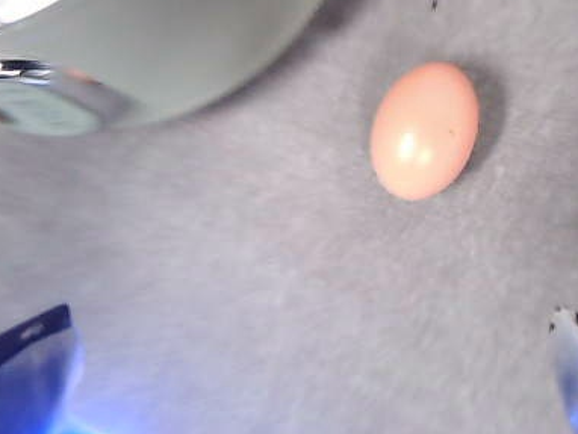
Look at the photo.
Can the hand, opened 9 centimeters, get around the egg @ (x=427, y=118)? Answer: yes
